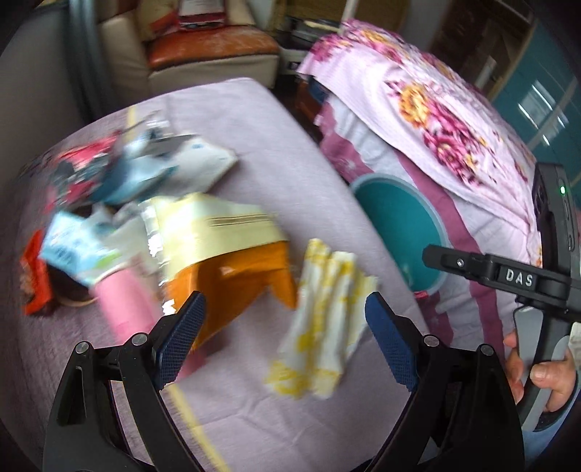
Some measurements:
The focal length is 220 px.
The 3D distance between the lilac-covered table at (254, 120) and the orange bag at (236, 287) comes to 26.3 centimeters.
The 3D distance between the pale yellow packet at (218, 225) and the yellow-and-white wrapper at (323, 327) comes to 11.0 centimeters.
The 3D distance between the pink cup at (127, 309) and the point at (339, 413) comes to 19.3 centimeters.
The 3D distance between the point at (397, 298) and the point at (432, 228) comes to 25.5 centimeters.
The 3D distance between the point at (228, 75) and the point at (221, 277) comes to 108.9 centimeters.
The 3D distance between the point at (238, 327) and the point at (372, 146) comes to 58.1 centimeters.
